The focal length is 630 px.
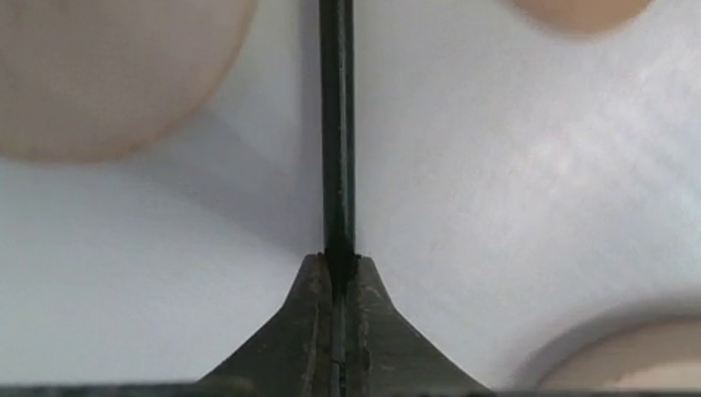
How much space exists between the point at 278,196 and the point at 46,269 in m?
0.067

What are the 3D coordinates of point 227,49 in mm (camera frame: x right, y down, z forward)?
(-22, -26, 111)

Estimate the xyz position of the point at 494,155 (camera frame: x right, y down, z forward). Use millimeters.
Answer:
(31, -9, 135)

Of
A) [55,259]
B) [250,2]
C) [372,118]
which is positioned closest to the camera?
[250,2]

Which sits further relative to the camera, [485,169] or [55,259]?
[55,259]

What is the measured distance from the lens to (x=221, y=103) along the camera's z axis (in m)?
0.131

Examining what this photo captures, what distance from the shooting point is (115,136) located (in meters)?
0.122

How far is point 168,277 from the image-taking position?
6.34 inches

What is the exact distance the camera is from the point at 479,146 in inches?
5.27

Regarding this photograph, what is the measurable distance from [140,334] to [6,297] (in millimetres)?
36

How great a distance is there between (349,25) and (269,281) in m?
0.071

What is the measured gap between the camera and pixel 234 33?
0.359 feet

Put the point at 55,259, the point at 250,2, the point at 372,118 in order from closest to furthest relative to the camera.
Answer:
the point at 250,2
the point at 372,118
the point at 55,259

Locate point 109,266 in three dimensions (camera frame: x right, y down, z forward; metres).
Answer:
(-0.061, 0.017, 0.160)

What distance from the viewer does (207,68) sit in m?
0.114

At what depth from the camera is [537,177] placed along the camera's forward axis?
138mm

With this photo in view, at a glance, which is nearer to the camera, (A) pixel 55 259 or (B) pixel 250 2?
(B) pixel 250 2

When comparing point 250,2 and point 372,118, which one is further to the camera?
point 372,118

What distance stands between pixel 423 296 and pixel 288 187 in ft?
0.152

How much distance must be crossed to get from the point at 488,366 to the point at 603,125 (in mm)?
78

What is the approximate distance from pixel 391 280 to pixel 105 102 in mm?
79

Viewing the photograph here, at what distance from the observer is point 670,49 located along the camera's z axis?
0.119 meters

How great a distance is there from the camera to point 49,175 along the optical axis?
0.472 ft
